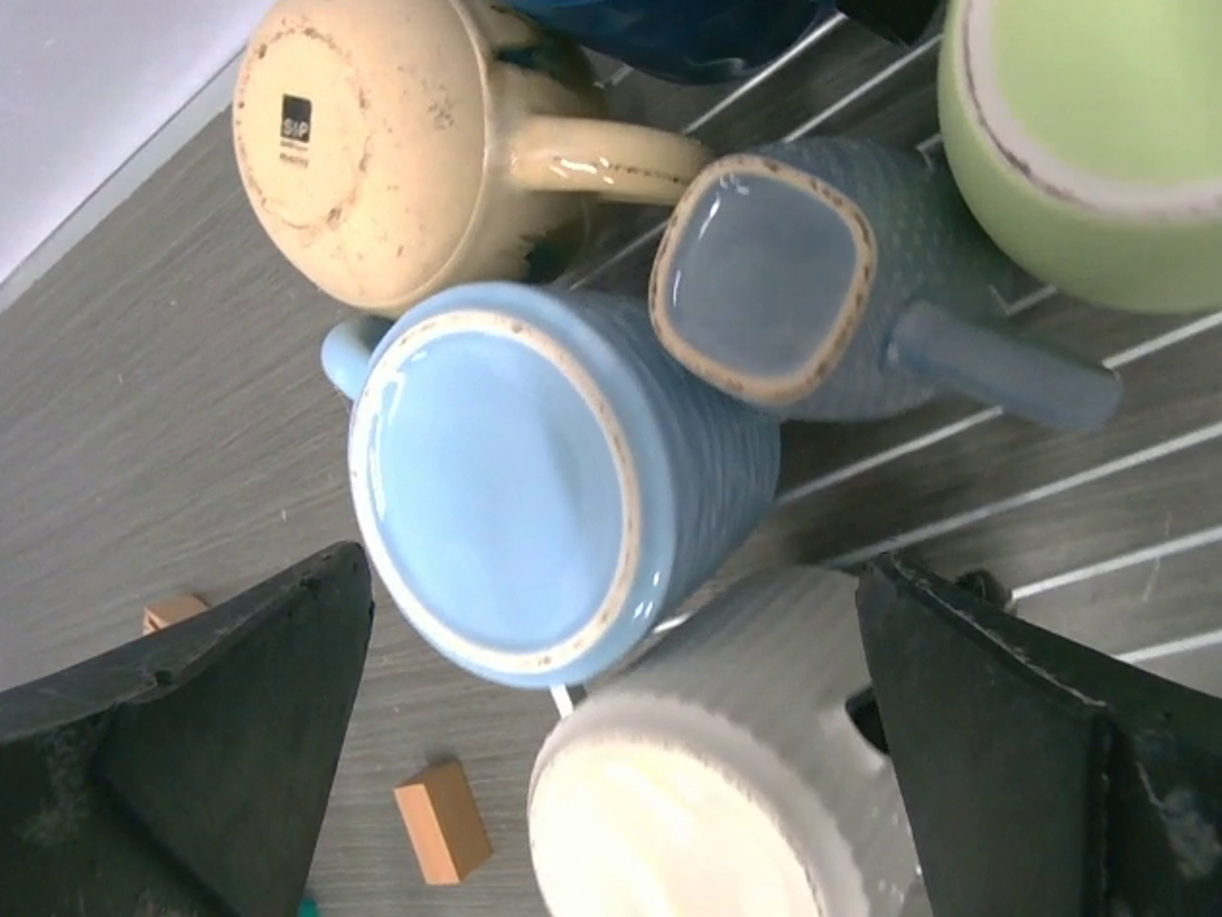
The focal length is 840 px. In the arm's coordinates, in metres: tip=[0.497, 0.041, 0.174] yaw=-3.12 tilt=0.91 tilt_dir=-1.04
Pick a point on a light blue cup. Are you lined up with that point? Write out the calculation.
Light blue cup: pixel (562, 472)
Going straight down, the gripper lands at: (866, 471)
Gap right in the image ~ -0.033 m
Gap up in the image ~ 0.012 m
Image right, in the arm's axes = (cos(yaw), sin(yaw)) = (cos(-3.12), sin(-3.12)) = (-1.000, -0.022)
Image up, in the arm's axes = (-sin(yaw), cos(yaw)) = (0.022, -1.000)
Move = gap right * image right + gap up * image up = -0.033 * (-1.000, -0.022) + 0.012 * (0.022, -1.000) = (0.033, -0.011) m
Goal = tip + move = (0.497, 0.041) + (0.033, -0.011) = (0.530, 0.030) m
Length of the move = sqrt(0.033**2 + (-0.011)**2) = 0.035 m
Lined up (within 0.02 m)? 0.035 >= 0.02, so no
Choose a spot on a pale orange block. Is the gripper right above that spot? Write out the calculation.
Pale orange block: pixel (431, 796)
Going straight down, the gripper lands at: (866, 471)
Gap right in the image ~ -0.199 m
Gap up in the image ~ -0.167 m
Image right, in the arm's axes = (cos(yaw), sin(yaw)) = (cos(-3.12), sin(-3.12)) = (-1.000, -0.022)
Image up, in the arm's axes = (-sin(yaw), cos(yaw)) = (0.022, -1.000)
Move = gap right * image right + gap up * image up = -0.199 * (-1.000, -0.022) + (-0.167) * (0.022, -1.000) = (0.195, 0.171) m
Goal = tip + move = (0.497, 0.041) + (0.195, 0.171) = (0.692, 0.212) m
Length of the move = sqrt(0.195**2 + 0.171**2) = 0.259 m
Lined up (within 0.02 m)? 0.259 >= 0.02, so no
